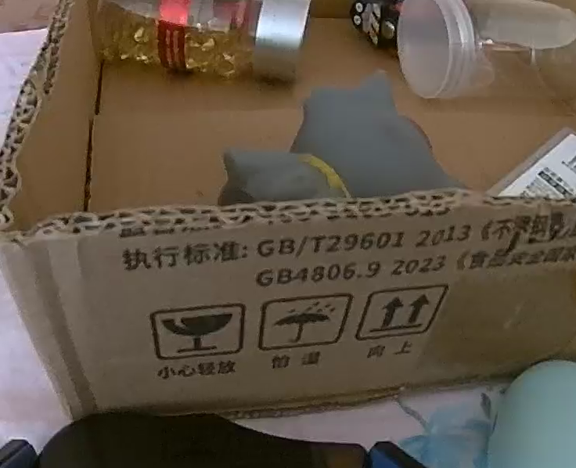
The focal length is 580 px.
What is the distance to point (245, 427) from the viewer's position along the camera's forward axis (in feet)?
0.47

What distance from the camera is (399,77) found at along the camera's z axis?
288mm

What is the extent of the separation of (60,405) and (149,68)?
0.17 m

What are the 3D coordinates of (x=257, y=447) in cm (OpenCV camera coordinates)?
(-0.7, 5.3, 13.8)

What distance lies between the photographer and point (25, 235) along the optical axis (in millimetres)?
96

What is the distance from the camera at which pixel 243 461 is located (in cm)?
13.3

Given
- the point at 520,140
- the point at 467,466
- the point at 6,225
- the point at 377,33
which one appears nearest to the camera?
the point at 6,225

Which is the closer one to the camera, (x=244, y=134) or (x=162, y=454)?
(x=162, y=454)

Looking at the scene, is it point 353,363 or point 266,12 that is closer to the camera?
point 353,363

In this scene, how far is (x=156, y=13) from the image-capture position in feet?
0.76

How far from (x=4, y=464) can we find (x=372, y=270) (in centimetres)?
9.1

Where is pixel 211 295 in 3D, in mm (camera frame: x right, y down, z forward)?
(-15, 12, 116)

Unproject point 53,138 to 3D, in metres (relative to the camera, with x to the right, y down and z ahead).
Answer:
(-0.061, -0.027, 0.145)

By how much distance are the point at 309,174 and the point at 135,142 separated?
0.312ft

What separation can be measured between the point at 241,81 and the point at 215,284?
16.7cm

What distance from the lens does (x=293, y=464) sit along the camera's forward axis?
135mm

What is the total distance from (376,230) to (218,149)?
122 mm

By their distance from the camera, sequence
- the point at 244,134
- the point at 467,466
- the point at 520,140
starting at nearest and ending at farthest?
the point at 467,466, the point at 244,134, the point at 520,140

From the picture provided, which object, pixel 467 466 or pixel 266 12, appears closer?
pixel 467 466

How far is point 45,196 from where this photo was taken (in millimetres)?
132

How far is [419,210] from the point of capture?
111 millimetres

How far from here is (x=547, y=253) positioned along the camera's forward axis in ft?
0.42

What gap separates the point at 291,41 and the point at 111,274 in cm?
16.0
